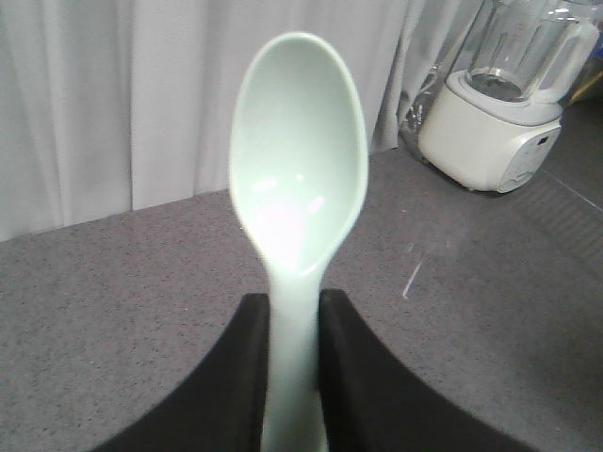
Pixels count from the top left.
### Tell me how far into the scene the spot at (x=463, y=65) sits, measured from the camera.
The spot at (x=463, y=65) lies at roughly 90.3cm from the camera.

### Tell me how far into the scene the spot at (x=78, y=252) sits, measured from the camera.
The spot at (x=78, y=252) lies at roughly 64.3cm from the camera.

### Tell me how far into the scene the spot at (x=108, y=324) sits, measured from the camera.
The spot at (x=108, y=324) lies at roughly 57.0cm from the camera.

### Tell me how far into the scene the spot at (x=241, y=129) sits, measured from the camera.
The spot at (x=241, y=129) lies at roughly 13.6cm from the camera.

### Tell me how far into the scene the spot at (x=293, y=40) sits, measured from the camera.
The spot at (x=293, y=40) lies at roughly 13.0cm from the camera.

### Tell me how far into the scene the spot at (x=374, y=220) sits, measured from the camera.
The spot at (x=374, y=220) lies at roughly 80.3cm from the camera.

